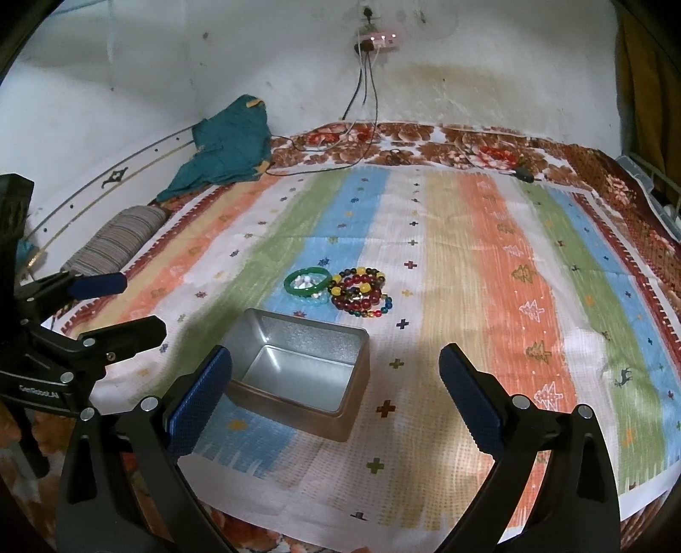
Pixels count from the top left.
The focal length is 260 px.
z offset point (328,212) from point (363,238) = 9.6 cm
